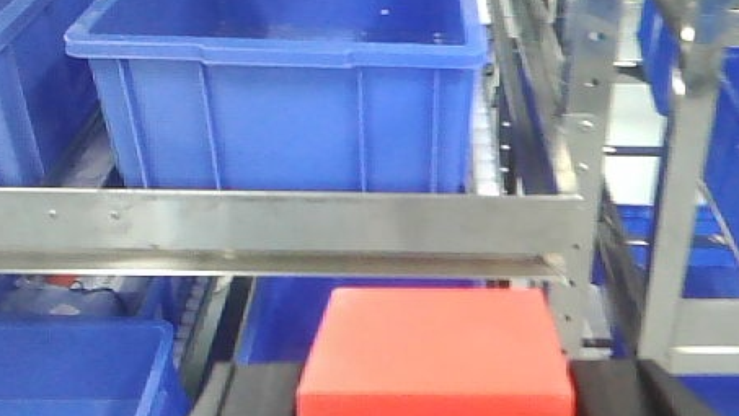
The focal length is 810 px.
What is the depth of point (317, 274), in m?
0.792
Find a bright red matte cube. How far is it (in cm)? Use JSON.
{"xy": [436, 400], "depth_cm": 9.0}
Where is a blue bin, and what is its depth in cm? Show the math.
Position in the image: (287, 79)
Opposite edges: (69, 42), (486, 48)
Size in the image = √((486 − 69)² + (48 − 42)²) = 417 px
Actual size ≈ 34.2 cm
Depth = focal length × actual size ÷ size in the image = 810 × 34.2 ÷ 417 = 66.4 cm
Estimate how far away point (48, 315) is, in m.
1.144
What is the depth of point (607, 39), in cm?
81.4
